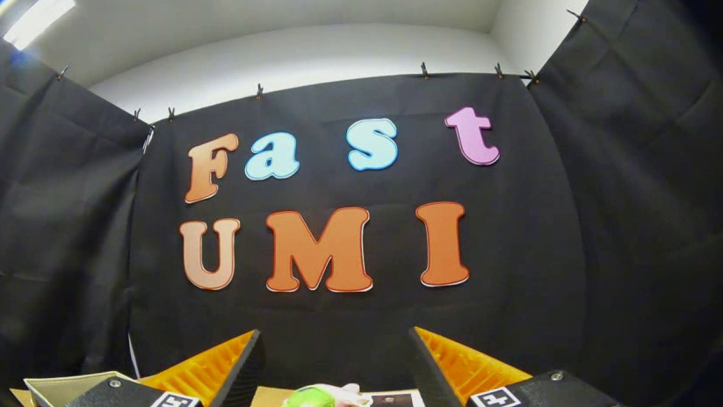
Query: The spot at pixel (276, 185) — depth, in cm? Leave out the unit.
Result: 103.6
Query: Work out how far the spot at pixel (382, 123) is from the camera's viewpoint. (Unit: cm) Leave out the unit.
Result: 107.3
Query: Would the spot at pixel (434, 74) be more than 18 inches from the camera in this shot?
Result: Yes.
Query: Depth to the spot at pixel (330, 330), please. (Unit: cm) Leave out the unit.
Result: 81.3
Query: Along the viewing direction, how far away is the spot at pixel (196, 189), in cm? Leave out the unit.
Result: 108.5
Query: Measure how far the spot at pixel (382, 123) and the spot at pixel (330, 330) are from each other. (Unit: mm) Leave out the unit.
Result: 866
